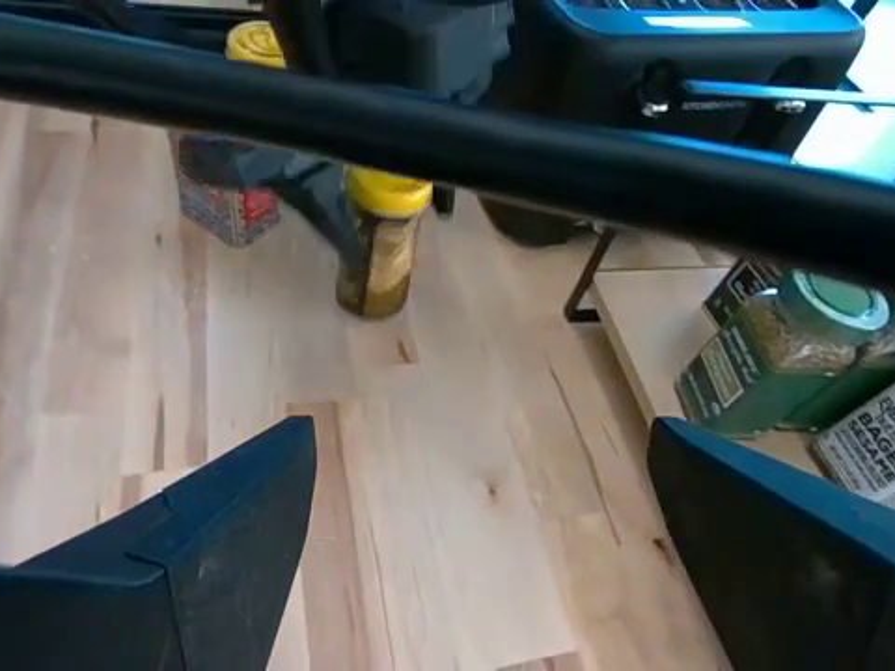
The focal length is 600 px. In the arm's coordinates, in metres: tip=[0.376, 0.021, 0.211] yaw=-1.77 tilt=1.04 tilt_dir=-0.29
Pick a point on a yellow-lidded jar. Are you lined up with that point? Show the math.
Yellow-lidded jar: at (386, 196)
Going straight down, the gripper lands at: (482, 440)
Gap right in the picture ~ -0.014 m
Gap up in the picture ~ 0.208 m
Picture right, in the arm's axes = (cos(yaw), sin(yaw)) = (cos(-1.77), sin(-1.77)) = (-0.198, -0.980)
Picture up, in the arm's axes = (-sin(yaw), cos(yaw)) = (0.980, -0.198)
Move = gap right * picture right + gap up * picture up = -0.014 * (-0.198, -0.980) + 0.208 * (0.980, -0.198) = (0.207, -0.027) m
New position = tip + move = (0.376, 0.021) + (0.207, -0.027) = (0.583, -0.006) m
Length of the move = sqrt(0.207**2 + (-0.027)**2) = 0.209 m
Lined up (within 0.02 m)? 0.209 >= 0.02, so no
